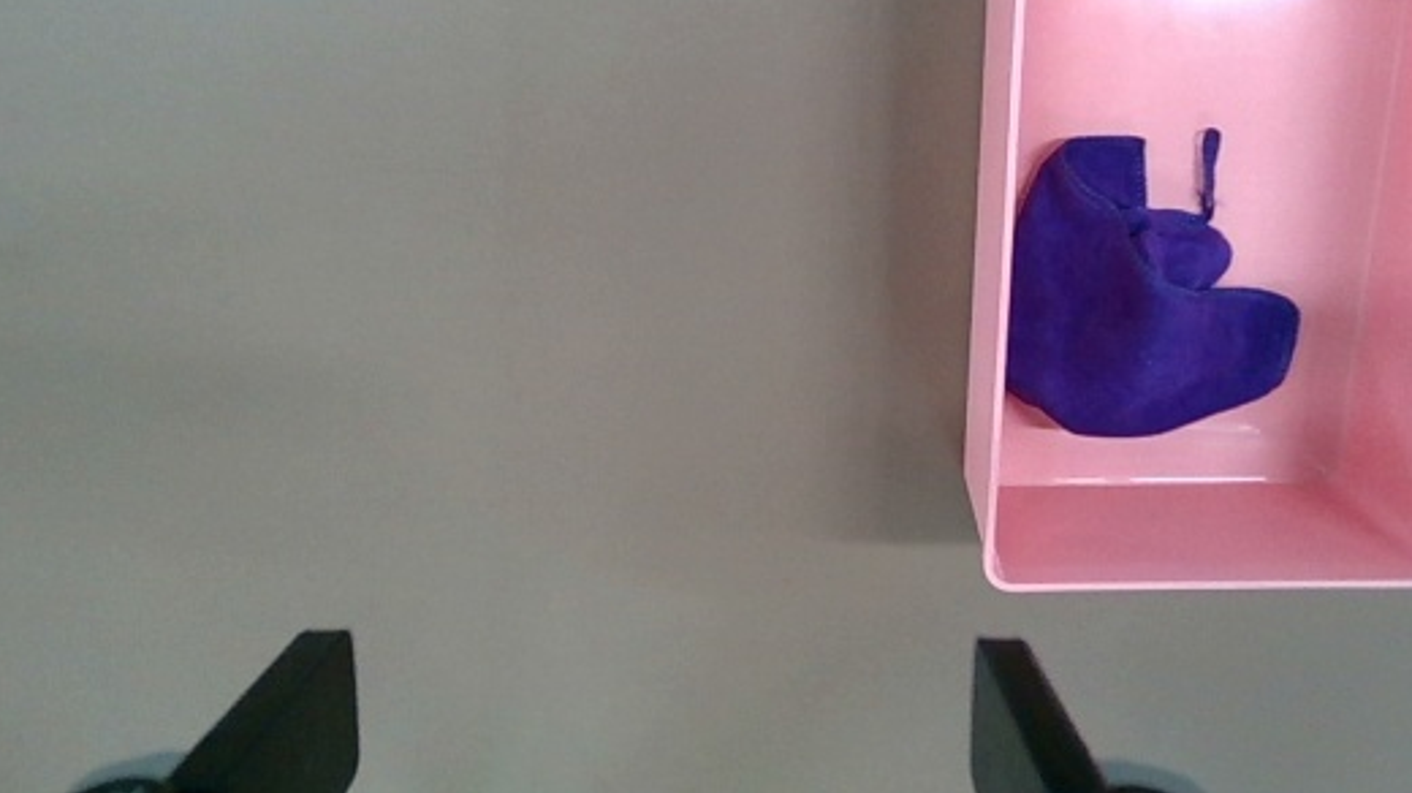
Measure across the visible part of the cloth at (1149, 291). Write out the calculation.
Real size ~ 15.6 cm
Opposite edges: (1143, 145), (1156, 432)
Size in pixels = sqrt((1156 - 1143)**2 + (432 - 145)**2) = 287 px
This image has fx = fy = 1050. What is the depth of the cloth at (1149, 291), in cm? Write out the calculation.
Distance = focal length * real size / size in pixels = 1050 * 15.6 / 287 = 57.1 cm
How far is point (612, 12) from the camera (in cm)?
54.9
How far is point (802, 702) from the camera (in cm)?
64.9
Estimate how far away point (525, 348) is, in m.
0.594
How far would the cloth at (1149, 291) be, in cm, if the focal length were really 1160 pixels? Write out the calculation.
Distance = focal length * real size / size in pixels = 1160 * 15.6 / 287 = 63.1 cm
